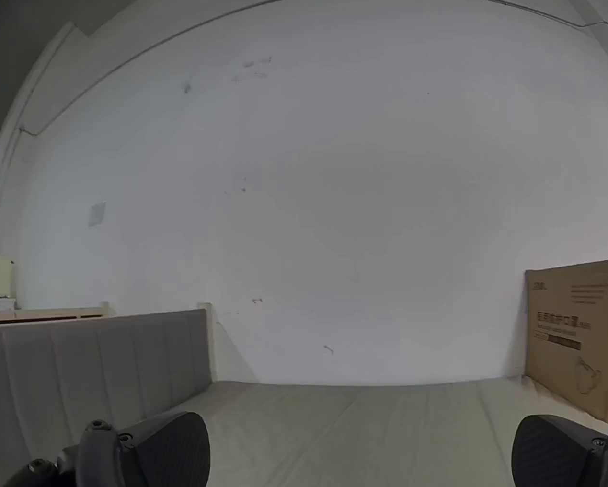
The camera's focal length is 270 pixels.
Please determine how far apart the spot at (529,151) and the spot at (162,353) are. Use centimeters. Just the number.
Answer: 190.9
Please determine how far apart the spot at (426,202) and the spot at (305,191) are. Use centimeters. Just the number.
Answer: 55.0
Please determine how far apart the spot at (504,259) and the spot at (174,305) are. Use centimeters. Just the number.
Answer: 164.7
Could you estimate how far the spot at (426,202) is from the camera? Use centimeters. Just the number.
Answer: 112.4
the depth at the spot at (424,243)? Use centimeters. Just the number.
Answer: 109.3
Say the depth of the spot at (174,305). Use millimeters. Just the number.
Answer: 1342
